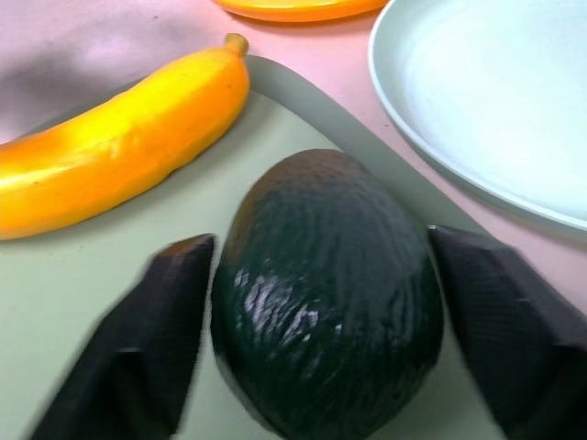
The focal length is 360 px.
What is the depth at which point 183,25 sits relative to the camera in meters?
0.251

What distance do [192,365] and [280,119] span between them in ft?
0.422

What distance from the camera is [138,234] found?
0.500 feet

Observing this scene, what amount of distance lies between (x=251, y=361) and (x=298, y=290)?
0.054ft

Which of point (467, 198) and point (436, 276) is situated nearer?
point (436, 276)

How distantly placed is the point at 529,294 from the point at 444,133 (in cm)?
10.6

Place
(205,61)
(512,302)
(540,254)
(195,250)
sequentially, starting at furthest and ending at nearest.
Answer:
(205,61)
(540,254)
(195,250)
(512,302)

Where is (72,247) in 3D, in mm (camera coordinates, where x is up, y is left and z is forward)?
(-12, 92, 154)

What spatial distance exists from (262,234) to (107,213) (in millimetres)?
109

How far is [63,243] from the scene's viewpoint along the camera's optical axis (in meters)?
0.156

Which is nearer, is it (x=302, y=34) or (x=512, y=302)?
(x=512, y=302)

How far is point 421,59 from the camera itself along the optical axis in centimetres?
18.0

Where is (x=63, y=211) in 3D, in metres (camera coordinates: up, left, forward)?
(0.003, 0.089, 0.143)

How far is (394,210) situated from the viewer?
0.090m

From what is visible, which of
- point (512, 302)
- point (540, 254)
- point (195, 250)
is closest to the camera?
point (512, 302)

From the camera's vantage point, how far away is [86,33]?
0.883 feet

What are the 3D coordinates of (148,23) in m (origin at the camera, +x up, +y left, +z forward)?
(0.143, 0.102, 0.261)

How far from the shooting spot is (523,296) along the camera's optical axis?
63mm

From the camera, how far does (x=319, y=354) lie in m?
0.066

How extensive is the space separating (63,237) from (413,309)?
5.92 inches

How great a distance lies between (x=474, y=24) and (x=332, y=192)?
0.169m

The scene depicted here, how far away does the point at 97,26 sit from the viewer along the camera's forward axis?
273 mm
